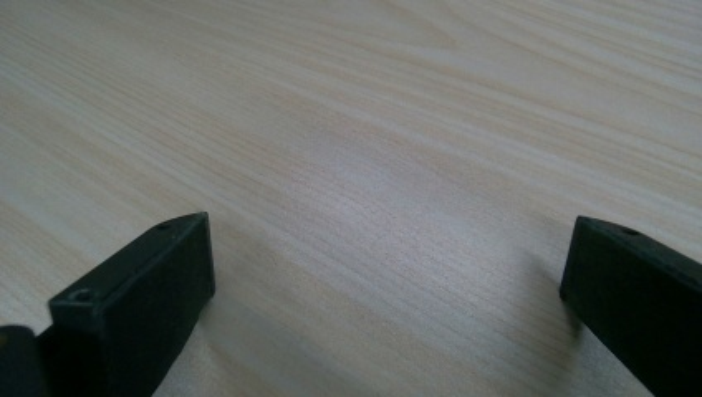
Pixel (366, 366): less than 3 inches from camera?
nope
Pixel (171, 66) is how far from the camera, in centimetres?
13.7 centimetres
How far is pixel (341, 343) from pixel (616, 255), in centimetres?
6.4 centimetres
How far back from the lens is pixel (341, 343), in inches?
3.7 inches
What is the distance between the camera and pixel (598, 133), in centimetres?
12.2 centimetres
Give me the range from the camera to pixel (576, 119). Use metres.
0.124 metres
